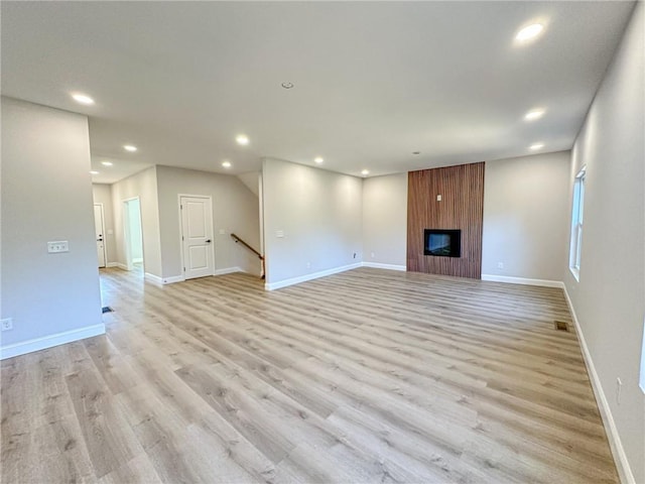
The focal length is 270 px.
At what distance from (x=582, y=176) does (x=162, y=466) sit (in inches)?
223

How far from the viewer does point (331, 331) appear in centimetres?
348

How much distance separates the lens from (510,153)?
5488mm

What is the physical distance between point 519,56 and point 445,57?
597 millimetres

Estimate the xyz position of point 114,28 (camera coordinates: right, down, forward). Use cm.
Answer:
(-141, -145, 183)

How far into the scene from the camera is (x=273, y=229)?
18.7 feet

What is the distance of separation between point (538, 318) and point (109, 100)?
602cm

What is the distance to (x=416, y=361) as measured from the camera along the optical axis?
2701mm

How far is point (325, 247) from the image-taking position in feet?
23.3

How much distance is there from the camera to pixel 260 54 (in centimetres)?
214

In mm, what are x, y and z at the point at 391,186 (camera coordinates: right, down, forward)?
(1998, -1619, 7824)

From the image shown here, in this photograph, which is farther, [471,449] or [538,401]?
[538,401]

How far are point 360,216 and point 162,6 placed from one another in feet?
23.3

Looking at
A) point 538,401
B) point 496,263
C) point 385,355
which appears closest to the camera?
point 538,401

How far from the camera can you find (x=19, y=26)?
1806 millimetres

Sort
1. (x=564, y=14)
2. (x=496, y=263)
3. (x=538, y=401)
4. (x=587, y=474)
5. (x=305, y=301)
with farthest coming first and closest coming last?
(x=496, y=263)
(x=305, y=301)
(x=538, y=401)
(x=564, y=14)
(x=587, y=474)

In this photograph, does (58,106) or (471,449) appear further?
(58,106)

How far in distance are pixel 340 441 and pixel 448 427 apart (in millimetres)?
754

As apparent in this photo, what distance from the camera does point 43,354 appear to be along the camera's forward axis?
2957 mm

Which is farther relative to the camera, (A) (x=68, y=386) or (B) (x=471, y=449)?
(A) (x=68, y=386)

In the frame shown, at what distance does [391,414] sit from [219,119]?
3.69 metres

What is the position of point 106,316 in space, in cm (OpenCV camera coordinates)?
(-333, 114, 416)

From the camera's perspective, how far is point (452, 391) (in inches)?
87.4
